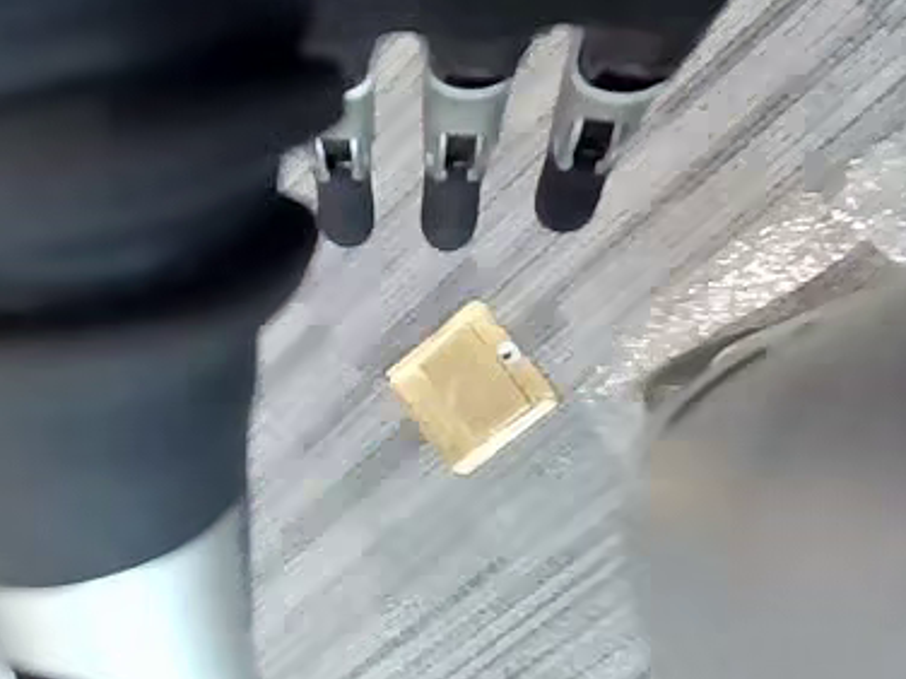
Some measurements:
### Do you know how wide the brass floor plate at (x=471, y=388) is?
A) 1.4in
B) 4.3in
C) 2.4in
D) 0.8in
B

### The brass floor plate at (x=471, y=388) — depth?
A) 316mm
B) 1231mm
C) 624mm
C

